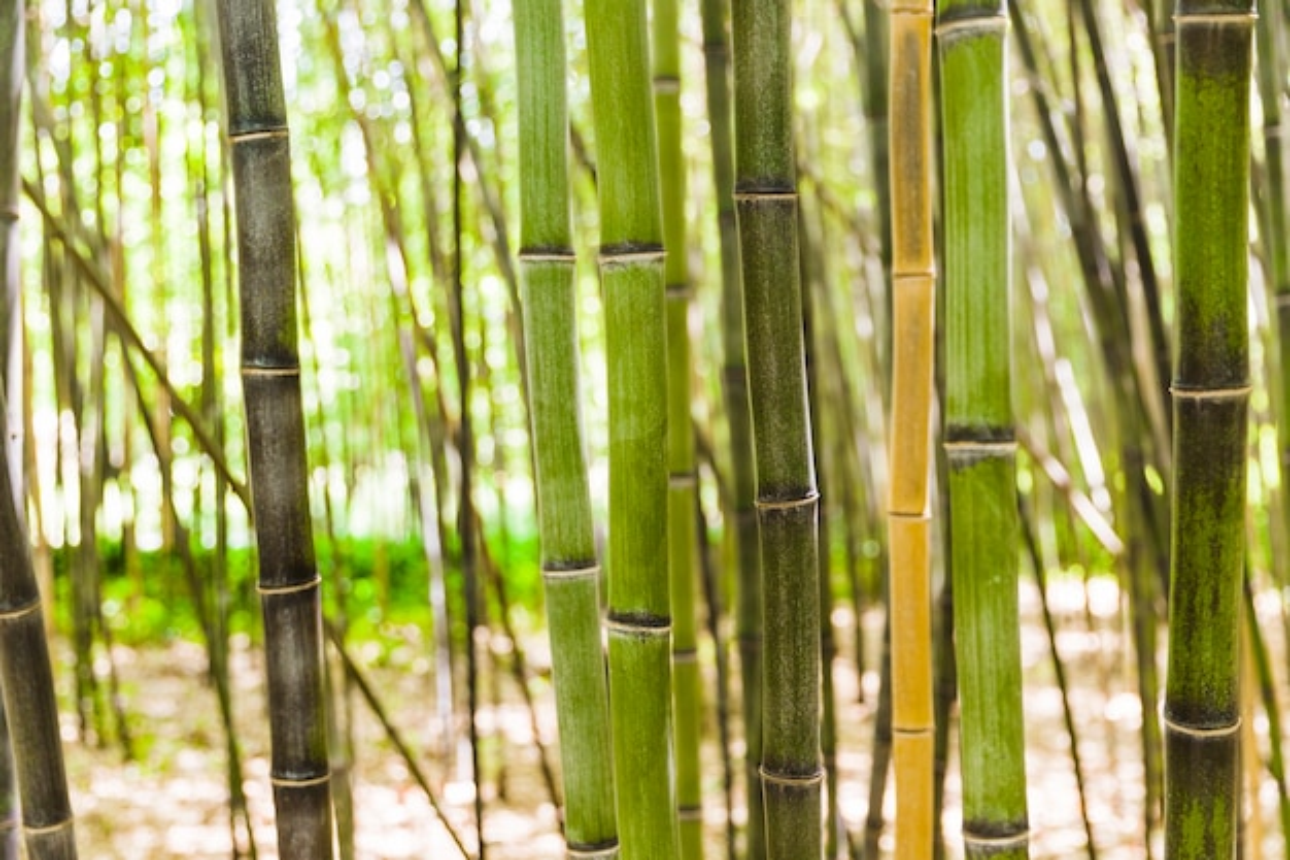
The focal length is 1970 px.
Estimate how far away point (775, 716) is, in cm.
149.0
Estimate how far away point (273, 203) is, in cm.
142.0
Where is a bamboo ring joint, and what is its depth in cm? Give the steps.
Position in the image: (1202, 731)
Opposite edges: (1165, 726), (1239, 731)
Size in pixels = √((1239 − 1165)² + (731 − 726)²) = 74 px
Actual size ≈ 5.0 cm
Distance = focal length × actual size / size in pixels = 1970 × 5.0 / 74 = 133.1 cm
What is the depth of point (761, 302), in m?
1.439
